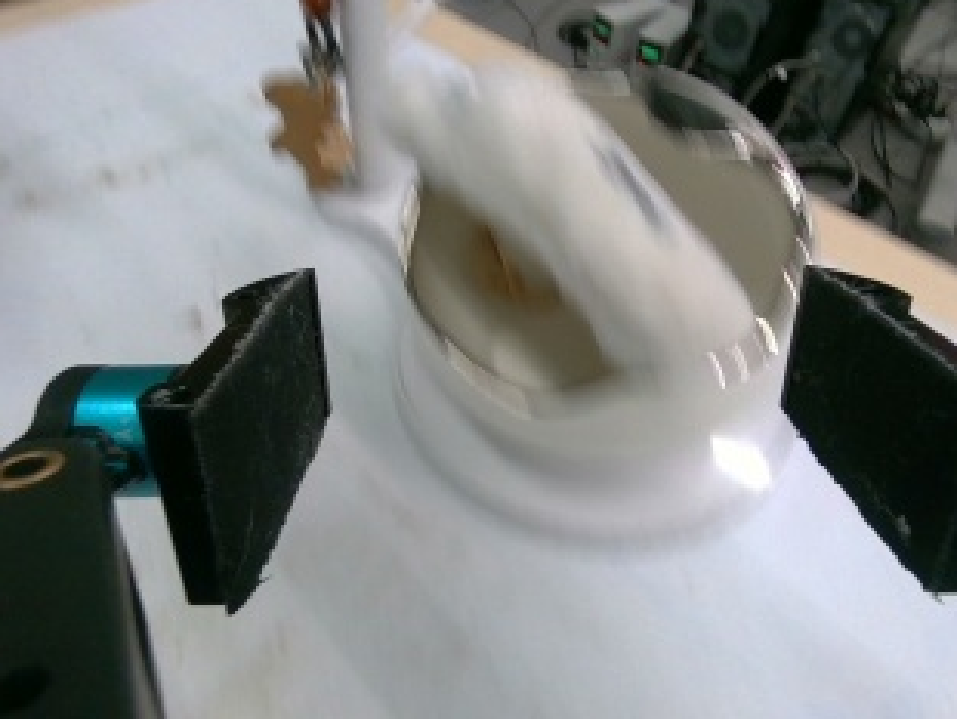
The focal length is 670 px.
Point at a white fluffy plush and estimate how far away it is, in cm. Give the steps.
Position in the image: (510, 143)
Edge pixels: (519, 258), (625, 151)
Span in the image = √((625 − 519)² + (258 − 151)²) = 151 px
True span ≈ 3.5 cm
Distance from the camera = focal length × true span / span in the image = 670 × 3.5 / 151 = 15.5 cm
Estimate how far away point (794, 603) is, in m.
0.23
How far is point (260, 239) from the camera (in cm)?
32.7
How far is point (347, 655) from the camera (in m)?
0.21
